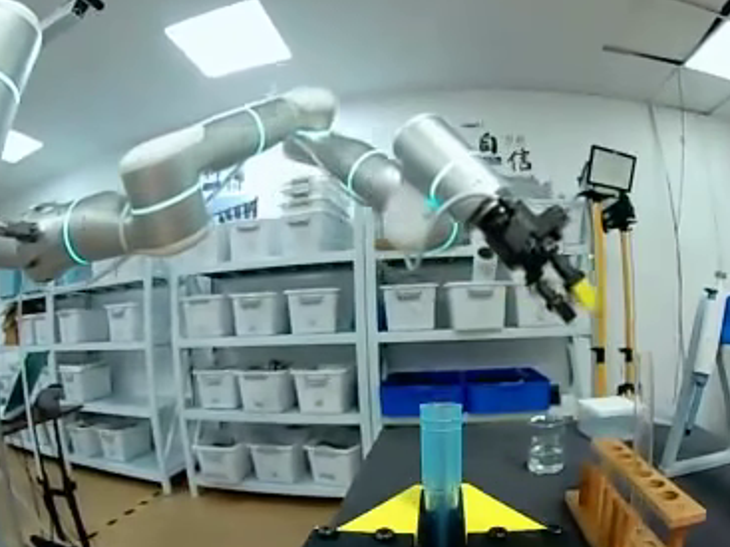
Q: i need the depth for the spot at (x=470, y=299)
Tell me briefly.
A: Depth: 1.96 m.
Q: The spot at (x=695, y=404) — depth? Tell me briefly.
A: I'd estimate 0.40 m.
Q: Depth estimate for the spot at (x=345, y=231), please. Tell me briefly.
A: The spot at (x=345, y=231) sits about 2.47 m away.
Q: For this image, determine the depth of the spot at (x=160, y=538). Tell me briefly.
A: That's 1.62 m.
